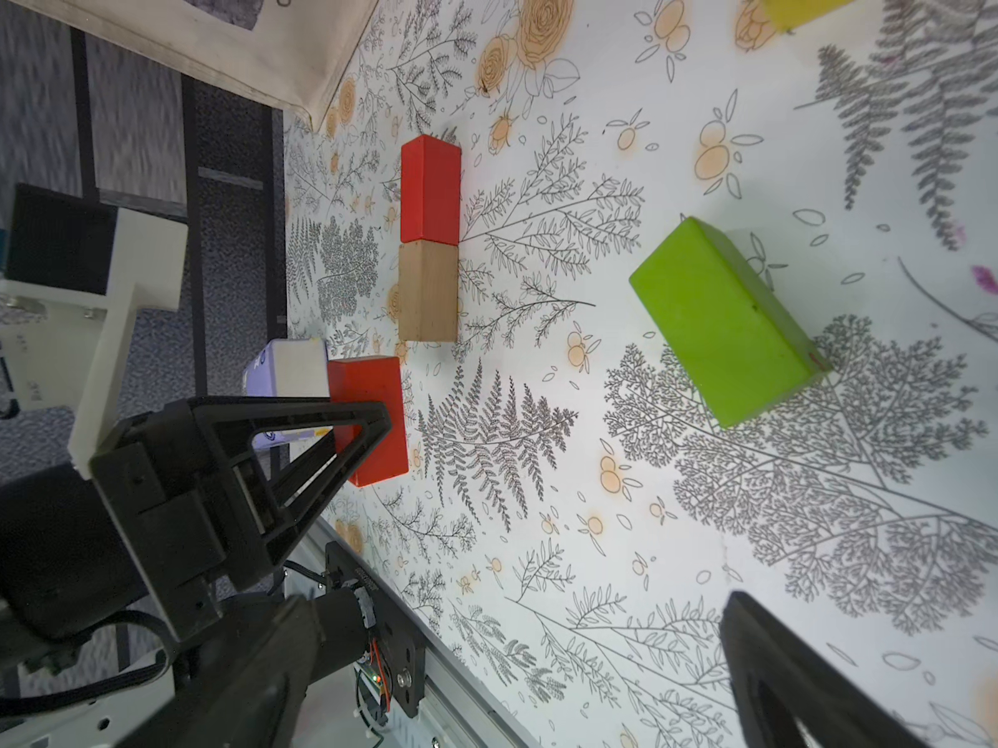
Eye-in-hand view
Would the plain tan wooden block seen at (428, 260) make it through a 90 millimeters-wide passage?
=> Yes
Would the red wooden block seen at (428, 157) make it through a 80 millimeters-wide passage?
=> Yes
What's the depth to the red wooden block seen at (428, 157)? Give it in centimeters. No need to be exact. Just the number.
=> 26
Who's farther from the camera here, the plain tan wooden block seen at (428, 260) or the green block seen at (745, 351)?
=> plain tan wooden block
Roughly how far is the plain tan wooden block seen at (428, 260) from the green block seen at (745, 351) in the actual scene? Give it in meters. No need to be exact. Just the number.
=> 0.20
